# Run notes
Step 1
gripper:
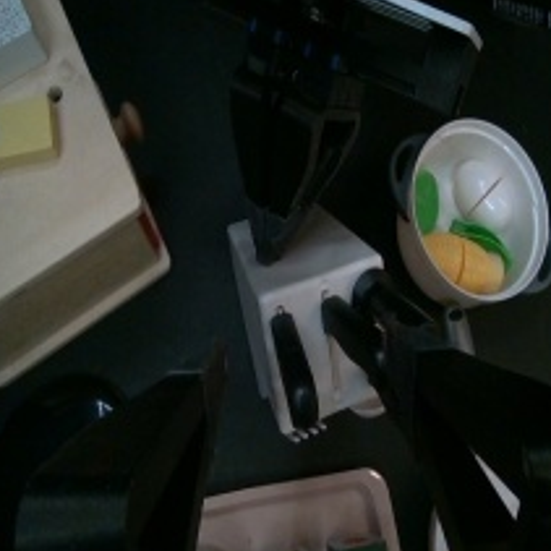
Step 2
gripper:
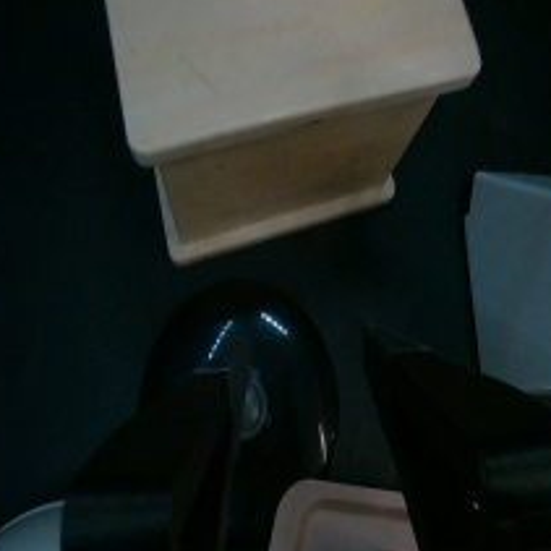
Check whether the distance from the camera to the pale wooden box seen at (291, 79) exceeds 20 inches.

No.

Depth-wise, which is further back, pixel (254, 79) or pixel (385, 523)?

pixel (385, 523)

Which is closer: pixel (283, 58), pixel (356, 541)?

pixel (283, 58)

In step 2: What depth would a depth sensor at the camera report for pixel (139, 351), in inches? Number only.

9.6

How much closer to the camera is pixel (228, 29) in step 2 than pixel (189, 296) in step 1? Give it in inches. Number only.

6.8

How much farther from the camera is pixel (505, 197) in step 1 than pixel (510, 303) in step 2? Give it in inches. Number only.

4.1

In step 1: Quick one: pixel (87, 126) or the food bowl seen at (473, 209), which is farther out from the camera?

food bowl seen at (473, 209)

